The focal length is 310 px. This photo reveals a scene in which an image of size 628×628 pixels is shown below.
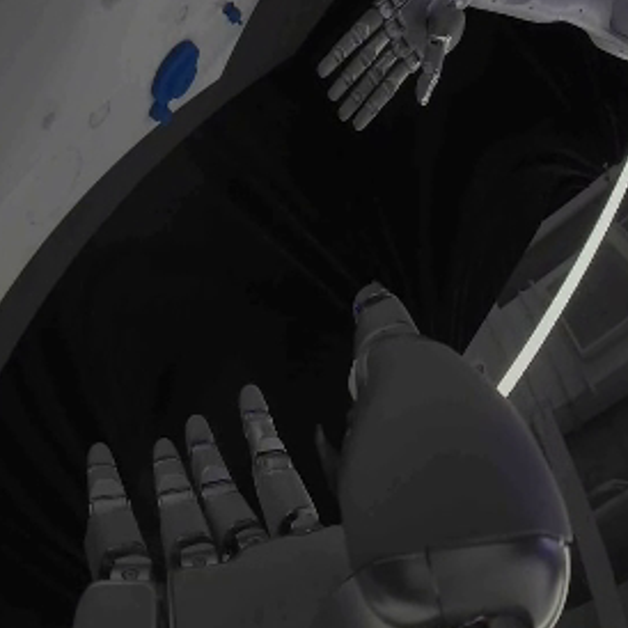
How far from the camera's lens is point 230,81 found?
1.563 feet

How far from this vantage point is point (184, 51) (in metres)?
0.249

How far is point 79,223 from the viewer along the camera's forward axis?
0.926 ft

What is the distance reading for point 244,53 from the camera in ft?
1.412

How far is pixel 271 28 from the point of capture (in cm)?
44.3

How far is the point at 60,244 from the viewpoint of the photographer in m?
0.262

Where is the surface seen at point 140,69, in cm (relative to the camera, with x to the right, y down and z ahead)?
(-14.9, -17.2, 21.4)

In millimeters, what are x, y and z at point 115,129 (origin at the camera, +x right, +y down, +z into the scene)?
(-187, -143, 241)

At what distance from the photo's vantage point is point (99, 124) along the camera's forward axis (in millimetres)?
209

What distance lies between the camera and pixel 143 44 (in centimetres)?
19.1

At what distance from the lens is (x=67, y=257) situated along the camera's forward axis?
29.9 centimetres
